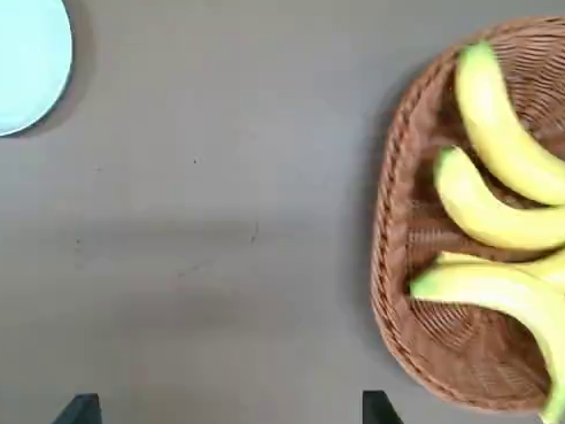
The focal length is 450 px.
- farther of the spot at pixel (226, 334) and the banana basket near (501, 225): the spot at pixel (226, 334)
- estimated depth of the spot at pixel (114, 87): 458 millimetres
- camera-to-spot at pixel (278, 53) distance: 451 millimetres
- depth to the spot at pixel (400, 339): 410 millimetres
- the spot at pixel (270, 419) z distance from camera: 475 millimetres
- the spot at pixel (519, 344) camera range: 438 millimetres
